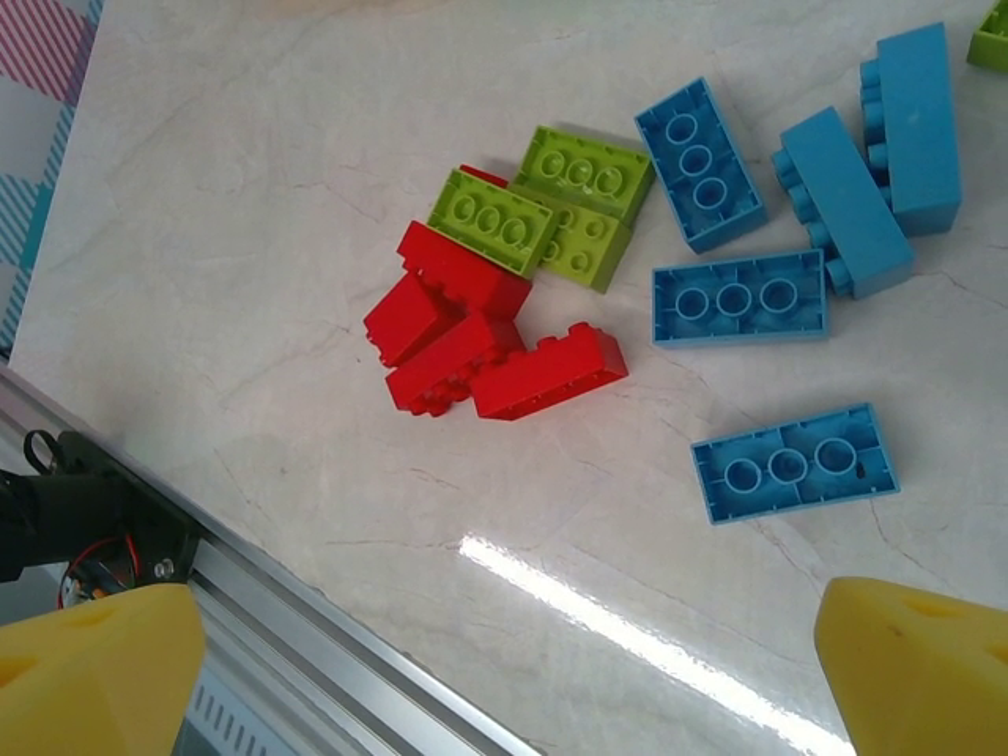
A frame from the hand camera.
The blue brick at [715, 200] stays where it is. Does the lime brick at [498, 224] need to be moved left or right to reach it?
[A] left
[B] right
B
if the fingers only open to 5 centimetres, is the lime brick at [498, 224] narrow enough for them?
[A] Yes
[B] No
A
From what you can see, is the blue brick at [715, 200] narrow enough to fit between fingers opened to 5.2 centimetres?
[A] No
[B] Yes
B
